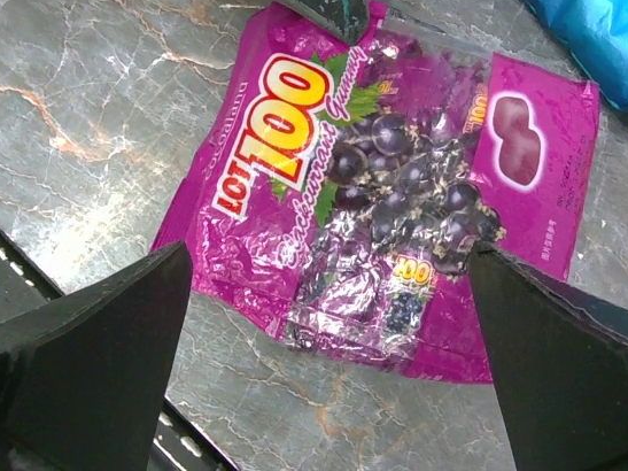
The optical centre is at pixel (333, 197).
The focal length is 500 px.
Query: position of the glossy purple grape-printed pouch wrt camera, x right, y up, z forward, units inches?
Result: (1.0, 0.8, 7.5)
